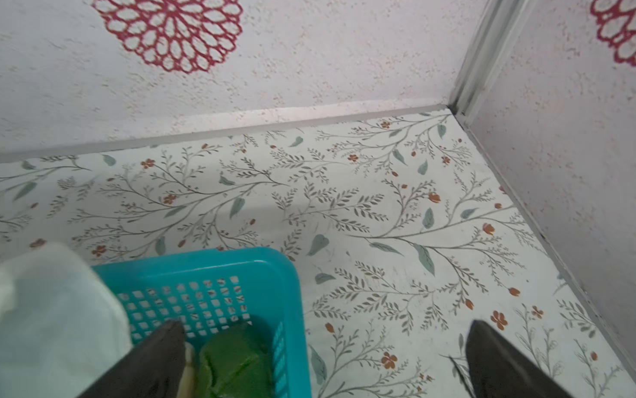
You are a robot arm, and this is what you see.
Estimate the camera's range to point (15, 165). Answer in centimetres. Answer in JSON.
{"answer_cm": 42.0}
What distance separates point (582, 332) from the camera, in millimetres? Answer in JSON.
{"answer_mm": 308}
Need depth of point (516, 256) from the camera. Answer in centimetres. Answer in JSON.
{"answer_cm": 35.2}
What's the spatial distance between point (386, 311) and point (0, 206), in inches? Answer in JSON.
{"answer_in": 19.4}
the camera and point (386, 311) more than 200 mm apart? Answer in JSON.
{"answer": true}
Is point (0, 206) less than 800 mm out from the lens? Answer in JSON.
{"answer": true}
